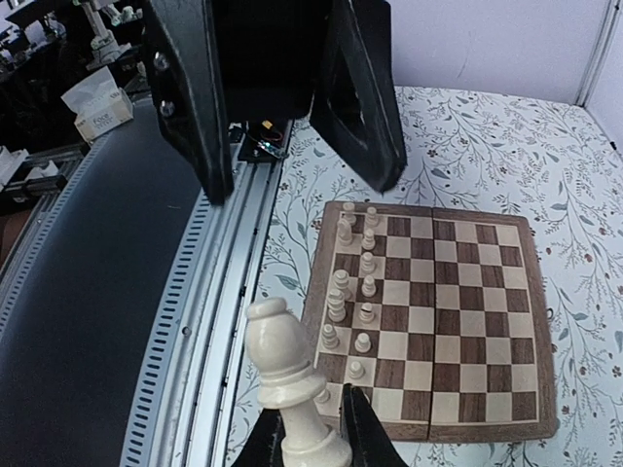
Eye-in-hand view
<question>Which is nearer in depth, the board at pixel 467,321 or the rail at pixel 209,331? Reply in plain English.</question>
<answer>Of the two, the board at pixel 467,321 and the rail at pixel 209,331, the one nearest the camera is the board.</answer>
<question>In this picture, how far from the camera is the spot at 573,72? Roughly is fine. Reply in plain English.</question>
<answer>Relative to the camera, the spot at 573,72 sits at a depth of 584 millimeters.</answer>
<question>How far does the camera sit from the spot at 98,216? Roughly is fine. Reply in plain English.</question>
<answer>Seen from the camera, the spot at 98,216 lies at a depth of 517 millimeters.</answer>
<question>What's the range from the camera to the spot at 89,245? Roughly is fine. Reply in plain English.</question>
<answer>Measured from the camera, the spot at 89,245 is 478 millimeters away.</answer>
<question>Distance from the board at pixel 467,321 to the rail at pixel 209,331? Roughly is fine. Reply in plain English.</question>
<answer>The rail at pixel 209,331 and the board at pixel 467,321 are 296 millimeters apart.</answer>
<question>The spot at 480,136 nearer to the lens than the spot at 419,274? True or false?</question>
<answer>false</answer>
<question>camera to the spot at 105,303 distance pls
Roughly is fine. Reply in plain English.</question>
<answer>The distance from the camera to the spot at 105,303 is 408 millimeters.</answer>
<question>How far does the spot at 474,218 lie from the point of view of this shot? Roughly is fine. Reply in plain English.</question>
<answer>Relative to the camera, the spot at 474,218 sits at a depth of 404 millimeters.</answer>
